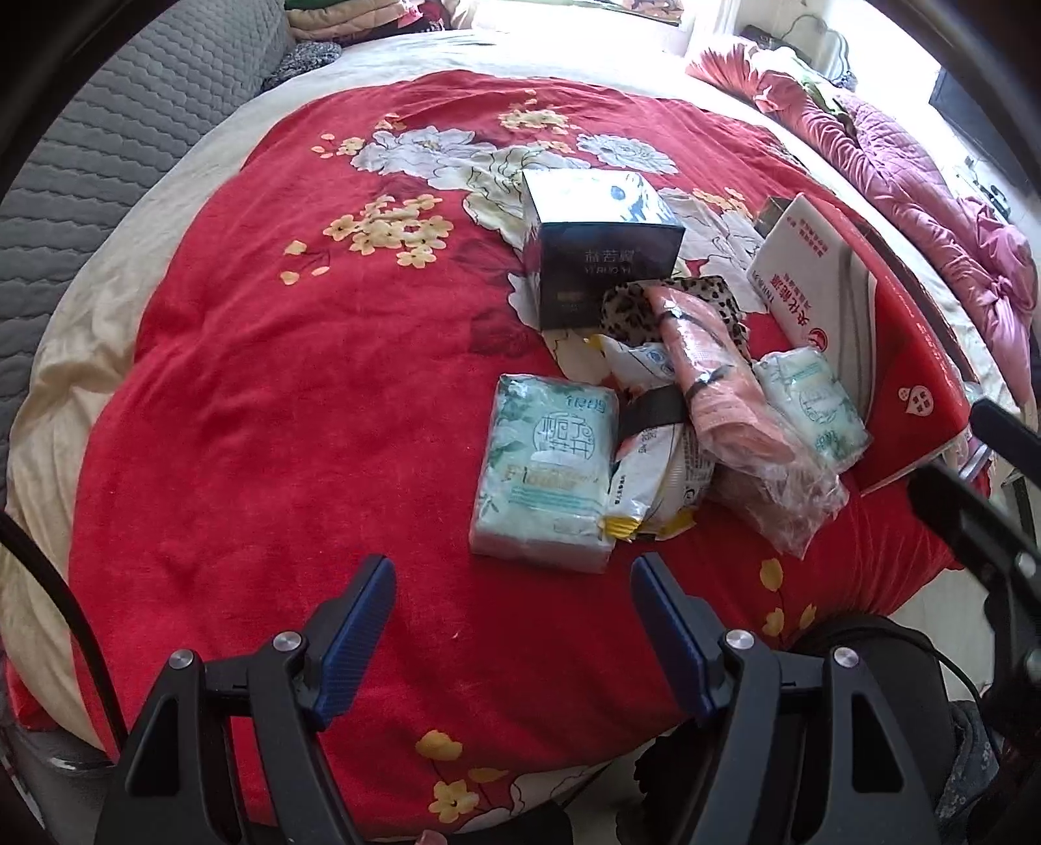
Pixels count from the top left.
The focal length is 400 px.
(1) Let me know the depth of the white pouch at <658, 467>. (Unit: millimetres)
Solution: 140 mm
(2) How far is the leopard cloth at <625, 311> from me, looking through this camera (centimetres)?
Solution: 19.7 cm
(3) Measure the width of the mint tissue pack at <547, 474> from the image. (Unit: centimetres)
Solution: 4.8 cm
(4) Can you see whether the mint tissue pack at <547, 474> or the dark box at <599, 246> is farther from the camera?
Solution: The dark box
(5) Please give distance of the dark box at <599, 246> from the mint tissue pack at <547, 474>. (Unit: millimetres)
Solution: 116 mm
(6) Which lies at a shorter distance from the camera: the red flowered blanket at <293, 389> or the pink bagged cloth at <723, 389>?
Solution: The pink bagged cloth
